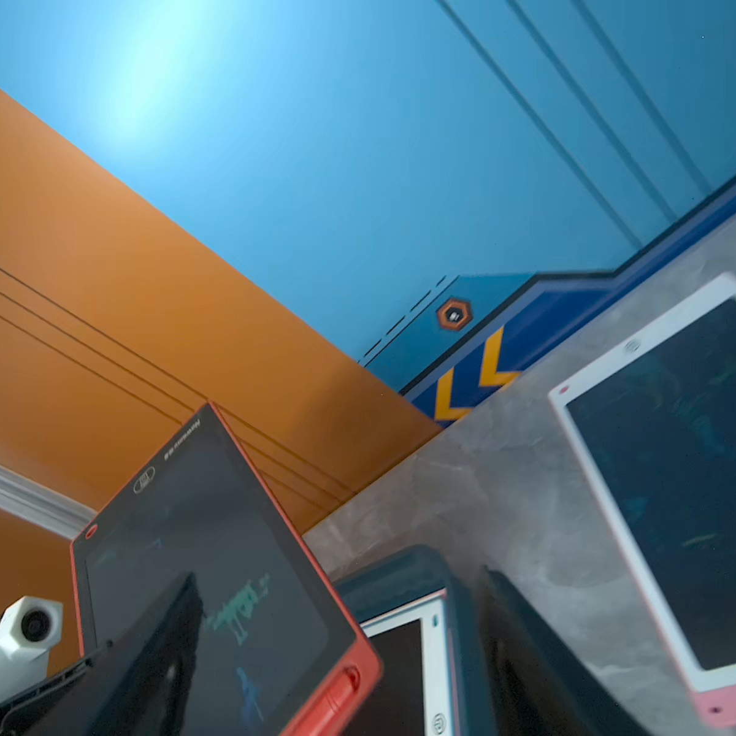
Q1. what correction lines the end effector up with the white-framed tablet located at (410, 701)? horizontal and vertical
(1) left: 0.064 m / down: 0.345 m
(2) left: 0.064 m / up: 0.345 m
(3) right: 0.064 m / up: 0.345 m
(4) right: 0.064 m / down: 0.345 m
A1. 4

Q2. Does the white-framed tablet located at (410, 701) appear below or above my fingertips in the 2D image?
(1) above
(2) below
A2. 2

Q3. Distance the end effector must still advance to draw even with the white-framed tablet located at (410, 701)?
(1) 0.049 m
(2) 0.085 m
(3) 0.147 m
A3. 3

